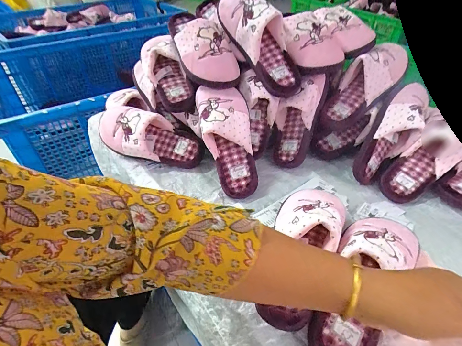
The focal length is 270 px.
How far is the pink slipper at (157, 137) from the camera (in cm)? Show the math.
Edges: (99, 123), (203, 147)
True size parallel to the image plane ≈ 22.9 cm
Apparent size = √((203 − 99)² + (147 − 123)²) = 107 px
Distance = focal length × true size ÷ apparent size = 270 × 22.9 ÷ 107 = 57.8 cm
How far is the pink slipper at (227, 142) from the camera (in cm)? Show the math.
Edges: (219, 89), (238, 198)
True size parallel to the image plane ≈ 22.2 cm
Apparent size = √((238 − 219)² + (198 − 89)²) = 111 px
Distance = focal length × true size ÷ apparent size = 270 × 22.2 ÷ 111 = 54.0 cm
